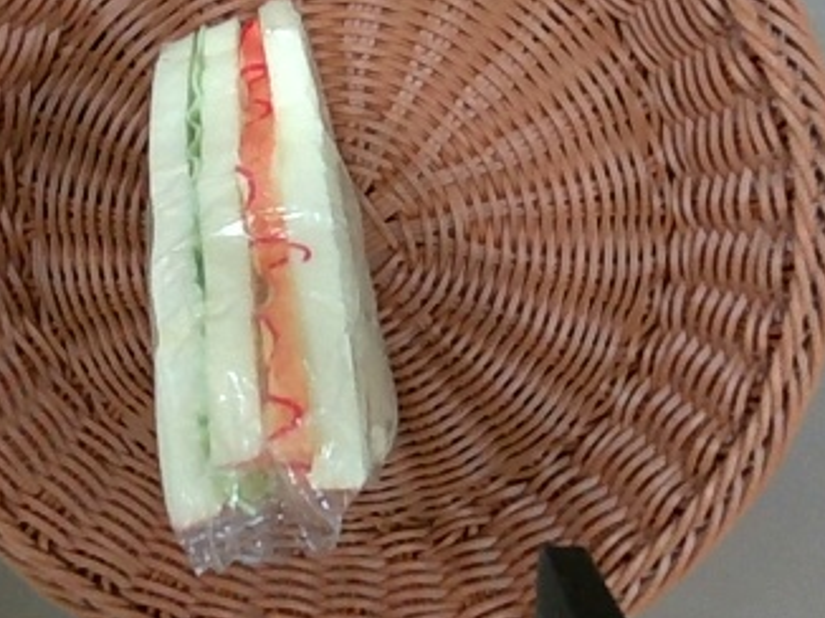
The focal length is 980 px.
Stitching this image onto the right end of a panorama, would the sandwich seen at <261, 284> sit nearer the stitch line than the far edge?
Yes.
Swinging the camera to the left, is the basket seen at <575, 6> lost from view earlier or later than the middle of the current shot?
Earlier.
